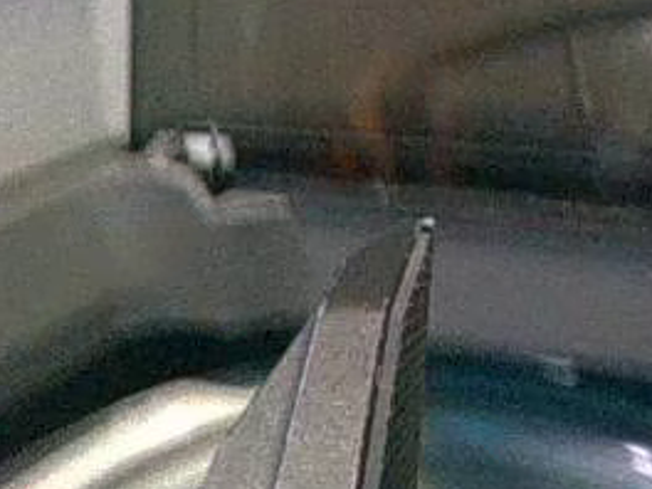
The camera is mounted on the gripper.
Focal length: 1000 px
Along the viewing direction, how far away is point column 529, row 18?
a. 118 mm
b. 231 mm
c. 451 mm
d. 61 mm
c. 451 mm
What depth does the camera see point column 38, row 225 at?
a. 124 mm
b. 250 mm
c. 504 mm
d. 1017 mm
c. 504 mm
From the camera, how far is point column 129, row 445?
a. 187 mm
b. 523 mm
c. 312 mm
b. 523 mm
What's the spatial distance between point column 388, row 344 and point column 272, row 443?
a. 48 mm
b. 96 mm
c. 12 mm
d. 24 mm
c. 12 mm
